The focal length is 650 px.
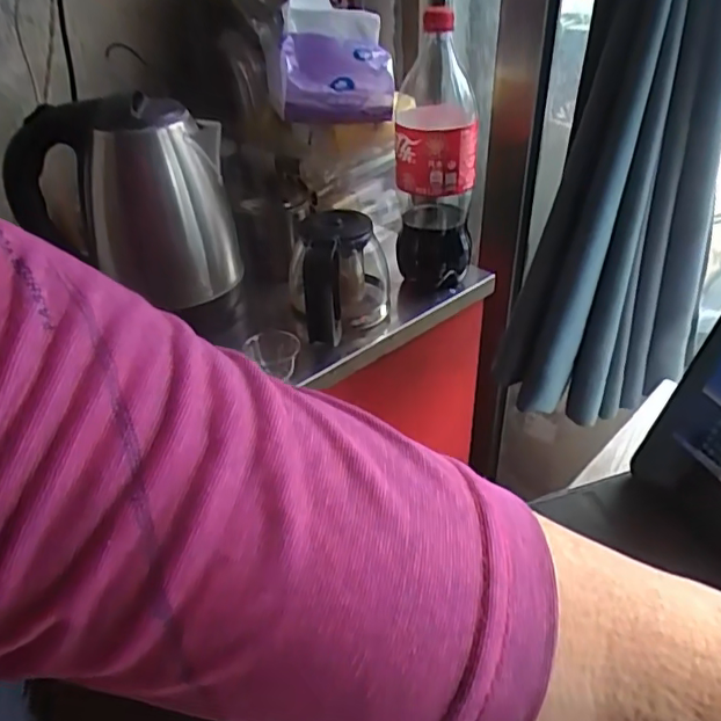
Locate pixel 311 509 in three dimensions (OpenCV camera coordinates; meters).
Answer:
(-0.012, 0.035, 0.152)

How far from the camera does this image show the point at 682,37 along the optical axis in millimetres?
481

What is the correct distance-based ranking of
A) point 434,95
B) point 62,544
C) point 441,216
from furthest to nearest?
1. point 441,216
2. point 434,95
3. point 62,544

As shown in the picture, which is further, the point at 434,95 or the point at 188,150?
the point at 434,95

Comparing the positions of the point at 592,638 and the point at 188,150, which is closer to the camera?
the point at 592,638

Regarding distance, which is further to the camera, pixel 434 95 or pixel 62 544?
pixel 434 95

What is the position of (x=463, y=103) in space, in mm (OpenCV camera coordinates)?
(112, -279, 706)

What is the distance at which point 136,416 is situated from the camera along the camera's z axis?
145 millimetres

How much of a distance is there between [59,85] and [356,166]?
0.327m

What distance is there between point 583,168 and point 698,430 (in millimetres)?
286

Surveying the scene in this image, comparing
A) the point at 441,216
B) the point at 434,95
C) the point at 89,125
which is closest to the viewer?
the point at 89,125

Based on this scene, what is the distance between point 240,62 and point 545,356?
0.465m

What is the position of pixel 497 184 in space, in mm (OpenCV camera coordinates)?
(218, -278, 1028)

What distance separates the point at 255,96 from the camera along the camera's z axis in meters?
0.745

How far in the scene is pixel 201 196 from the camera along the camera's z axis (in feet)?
2.063

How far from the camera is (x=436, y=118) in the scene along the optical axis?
2.199 feet

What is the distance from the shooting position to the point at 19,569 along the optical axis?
0.462 feet

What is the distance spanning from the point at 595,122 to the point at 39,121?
489 mm

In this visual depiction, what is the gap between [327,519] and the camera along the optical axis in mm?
153

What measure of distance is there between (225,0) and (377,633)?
711 millimetres

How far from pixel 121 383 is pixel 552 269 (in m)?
0.555

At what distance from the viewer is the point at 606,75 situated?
1.706 ft

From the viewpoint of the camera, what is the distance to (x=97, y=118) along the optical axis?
575 mm
